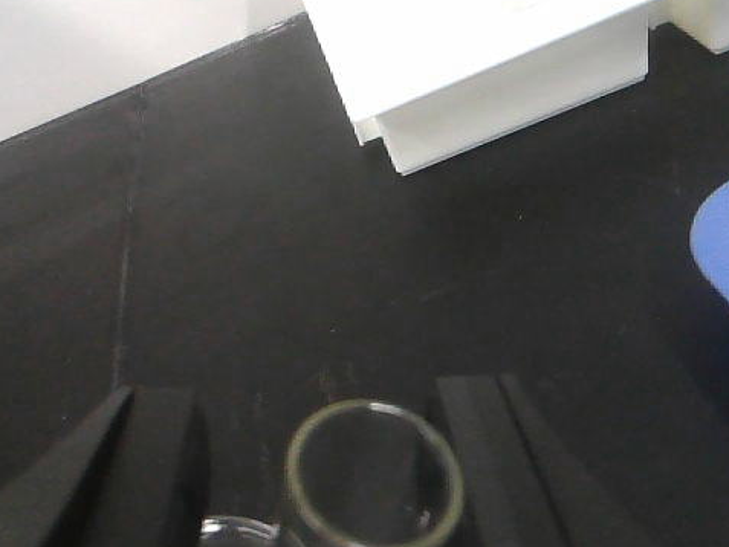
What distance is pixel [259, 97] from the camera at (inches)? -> 20 inches
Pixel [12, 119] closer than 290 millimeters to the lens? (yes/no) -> No
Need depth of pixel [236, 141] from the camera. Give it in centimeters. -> 47 centimeters
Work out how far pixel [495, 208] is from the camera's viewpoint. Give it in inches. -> 13 inches
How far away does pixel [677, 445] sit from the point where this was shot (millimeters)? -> 239 millimeters
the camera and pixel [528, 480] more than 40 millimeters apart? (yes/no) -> Yes
